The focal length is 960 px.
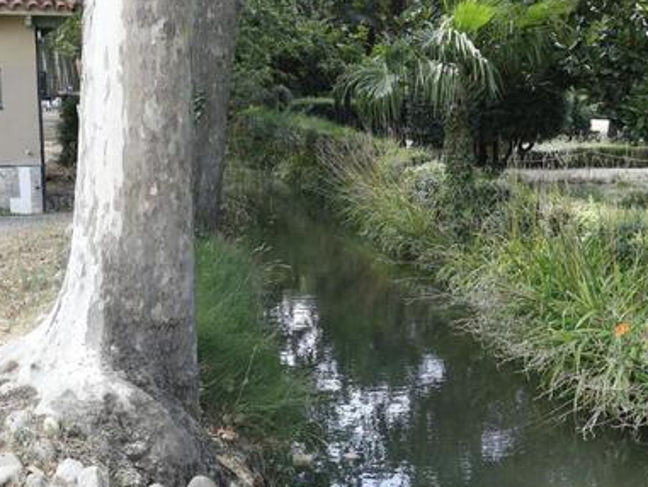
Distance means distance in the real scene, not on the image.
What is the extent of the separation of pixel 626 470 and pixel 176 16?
12.8 feet

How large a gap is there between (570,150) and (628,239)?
11.9 metres

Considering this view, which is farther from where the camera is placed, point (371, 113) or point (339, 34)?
point (339, 34)

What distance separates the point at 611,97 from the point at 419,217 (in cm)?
287

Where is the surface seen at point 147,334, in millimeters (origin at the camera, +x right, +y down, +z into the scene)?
(-917, 473, 5079)

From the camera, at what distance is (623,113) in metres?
9.68

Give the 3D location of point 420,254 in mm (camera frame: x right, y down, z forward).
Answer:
(1163, 130, 11376)

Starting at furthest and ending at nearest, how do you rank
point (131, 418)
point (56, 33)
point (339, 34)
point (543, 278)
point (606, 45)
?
point (56, 33) > point (339, 34) > point (606, 45) > point (543, 278) > point (131, 418)

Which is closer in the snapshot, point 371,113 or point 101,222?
point 101,222

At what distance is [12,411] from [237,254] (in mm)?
4909

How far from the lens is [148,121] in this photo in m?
4.79

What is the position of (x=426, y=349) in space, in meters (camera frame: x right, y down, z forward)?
(0.93, 0.96, 8.64)

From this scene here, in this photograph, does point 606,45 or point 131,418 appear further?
point 606,45

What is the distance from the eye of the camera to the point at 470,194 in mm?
10447

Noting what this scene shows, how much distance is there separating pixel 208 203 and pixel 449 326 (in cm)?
281

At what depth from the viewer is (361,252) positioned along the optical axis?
1294 centimetres

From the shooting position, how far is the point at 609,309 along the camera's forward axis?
22.5 ft

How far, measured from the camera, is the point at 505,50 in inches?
385

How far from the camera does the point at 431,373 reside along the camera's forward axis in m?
7.99

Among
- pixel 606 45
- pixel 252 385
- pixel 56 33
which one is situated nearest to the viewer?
pixel 252 385

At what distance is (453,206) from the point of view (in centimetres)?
1061

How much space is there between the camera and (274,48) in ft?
59.3

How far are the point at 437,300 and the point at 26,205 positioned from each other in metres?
7.01
